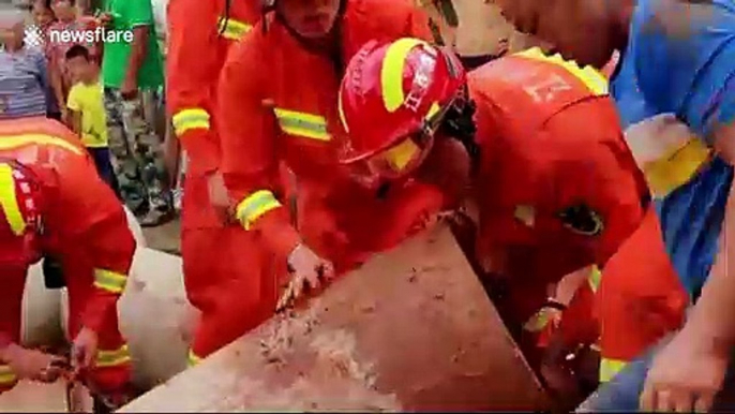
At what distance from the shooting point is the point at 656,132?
2199 mm

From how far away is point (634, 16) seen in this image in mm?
2156

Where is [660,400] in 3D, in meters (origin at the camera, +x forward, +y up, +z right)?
(1.70, -0.22, 0.33)

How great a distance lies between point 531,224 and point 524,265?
0.47 feet

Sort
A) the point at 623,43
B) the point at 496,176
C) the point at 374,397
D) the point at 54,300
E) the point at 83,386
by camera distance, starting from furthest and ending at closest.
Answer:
the point at 54,300 → the point at 83,386 → the point at 496,176 → the point at 623,43 → the point at 374,397

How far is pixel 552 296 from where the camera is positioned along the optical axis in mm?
3002

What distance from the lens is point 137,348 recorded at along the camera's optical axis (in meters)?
4.21

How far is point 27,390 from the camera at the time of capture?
3.27 m

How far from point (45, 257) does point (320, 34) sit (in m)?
0.99

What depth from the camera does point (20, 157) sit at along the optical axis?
3420 millimetres

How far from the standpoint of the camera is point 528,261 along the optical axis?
292 cm

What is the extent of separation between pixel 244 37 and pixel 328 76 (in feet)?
1.06

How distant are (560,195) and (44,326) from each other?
2.03m

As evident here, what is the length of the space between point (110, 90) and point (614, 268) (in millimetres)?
4279

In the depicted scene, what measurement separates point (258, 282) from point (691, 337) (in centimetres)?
211

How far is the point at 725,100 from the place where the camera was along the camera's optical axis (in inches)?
78.6

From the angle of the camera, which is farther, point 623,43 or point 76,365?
point 76,365

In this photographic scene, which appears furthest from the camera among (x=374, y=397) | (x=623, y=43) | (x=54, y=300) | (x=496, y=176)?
(x=54, y=300)

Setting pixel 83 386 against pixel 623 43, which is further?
pixel 83 386

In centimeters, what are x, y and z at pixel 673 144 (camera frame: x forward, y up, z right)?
(219, 9, 44)

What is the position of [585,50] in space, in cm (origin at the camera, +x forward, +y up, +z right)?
(233, 24, 33)

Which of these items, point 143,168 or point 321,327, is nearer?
point 321,327

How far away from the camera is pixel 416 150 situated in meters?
2.58
